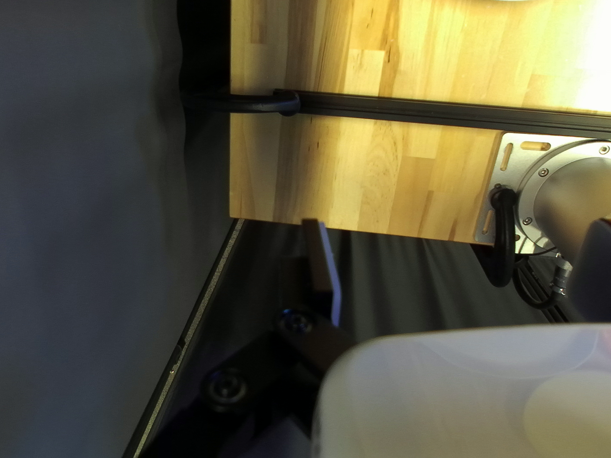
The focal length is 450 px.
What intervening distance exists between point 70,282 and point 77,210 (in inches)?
2.60

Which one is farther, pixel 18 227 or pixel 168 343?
pixel 168 343

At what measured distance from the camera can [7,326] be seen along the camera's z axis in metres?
0.319

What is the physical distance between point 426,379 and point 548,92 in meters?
0.473

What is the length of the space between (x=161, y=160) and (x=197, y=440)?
0.510 m

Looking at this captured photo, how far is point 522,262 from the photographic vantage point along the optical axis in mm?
537

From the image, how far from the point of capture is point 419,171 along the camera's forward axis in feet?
1.656

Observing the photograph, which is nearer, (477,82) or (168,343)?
(477,82)

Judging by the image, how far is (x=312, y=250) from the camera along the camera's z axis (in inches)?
4.87

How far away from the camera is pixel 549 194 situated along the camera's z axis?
0.470m

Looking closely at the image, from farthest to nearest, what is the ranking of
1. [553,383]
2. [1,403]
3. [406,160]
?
[406,160]
[1,403]
[553,383]

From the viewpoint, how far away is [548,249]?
20.25 inches

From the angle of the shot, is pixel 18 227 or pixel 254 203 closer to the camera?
pixel 18 227

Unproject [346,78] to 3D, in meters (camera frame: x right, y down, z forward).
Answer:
(0.040, -0.153, 0.467)

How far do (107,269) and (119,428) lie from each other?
207mm

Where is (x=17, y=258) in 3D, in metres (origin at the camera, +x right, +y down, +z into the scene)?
(-0.218, 0.022, 0.323)

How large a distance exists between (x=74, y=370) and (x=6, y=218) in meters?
0.175

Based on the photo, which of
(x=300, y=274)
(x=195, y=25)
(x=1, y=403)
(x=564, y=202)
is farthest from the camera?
(x=195, y=25)

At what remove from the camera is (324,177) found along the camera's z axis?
516 mm

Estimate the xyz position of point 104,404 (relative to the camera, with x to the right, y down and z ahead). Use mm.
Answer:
(-220, 193, 473)

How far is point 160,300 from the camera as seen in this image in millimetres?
594

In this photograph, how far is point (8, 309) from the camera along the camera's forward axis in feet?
1.046

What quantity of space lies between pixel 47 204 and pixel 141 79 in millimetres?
198
